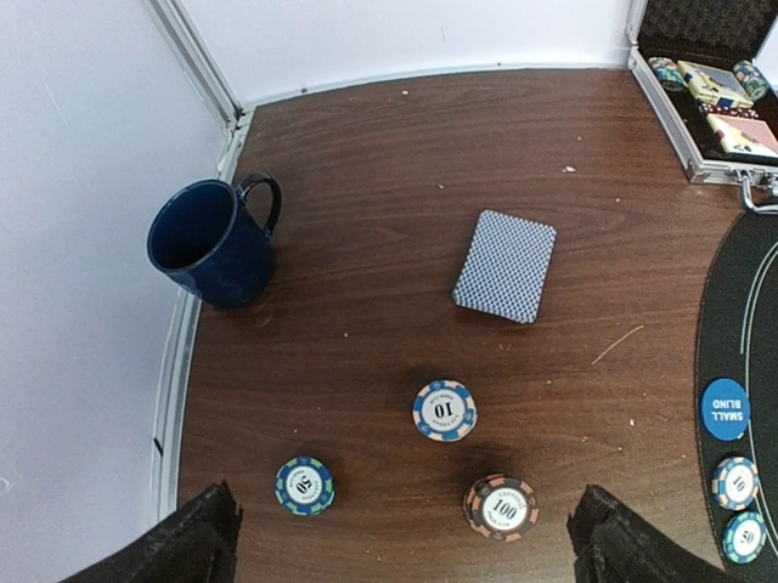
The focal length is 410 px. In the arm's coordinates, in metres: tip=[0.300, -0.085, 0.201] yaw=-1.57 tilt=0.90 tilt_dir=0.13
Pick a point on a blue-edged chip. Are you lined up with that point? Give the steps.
Blue-edged chip: at (444, 406)
Going straight down, the gripper lands at: (444, 500)
Offset right in the picture ≈ 0.002 m
Offset up in the picture ≈ 0.063 m
Picture right, in the arm's axes = (cos(yaw), sin(yaw)) = (cos(-1.57), sin(-1.57)) = (0.001, -1.000)
Picture up, in the arm's axes = (-sin(yaw), cos(yaw)) = (1.000, 0.001)
Move = offset right × picture right + offset up × picture up = 0.002 × (0.001, -1.000) + 0.063 × (1.000, 0.001) = (0.063, -0.002) m
New position = tip + move = (0.300, -0.085) + (0.063, -0.002) = (0.363, -0.087) m
Length of the move = √(0.063² + (-0.002)²) = 0.063 m
Lined up (within 0.02 m)? 0.063 ≥ 0.02, so no
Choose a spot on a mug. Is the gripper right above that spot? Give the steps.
Mug: at (187, 249)
Going straight down, the gripper lands at: (444, 500)
Offset right in the picture ≈ -0.224 m
Offset up in the picture ≈ 0.201 m
Picture right, in the arm's axes = (cos(yaw), sin(yaw)) = (cos(-1.57), sin(-1.57)) = (0.001, -1.000)
Picture up, in the arm's axes = (-sin(yaw), cos(yaw)) = (1.000, 0.001)
Move = offset right × picture right + offset up × picture up = -0.224 × (0.001, -1.000) + 0.201 × (1.000, 0.001) = (0.201, 0.224) m
New position = tip + move = (0.300, -0.085) + (0.201, 0.224) = (0.501, 0.139) m
Length of the move = √(0.201² + 0.224²) = 0.301 m
Lined up (within 0.02 m)? 0.301 ≥ 0.02, so no
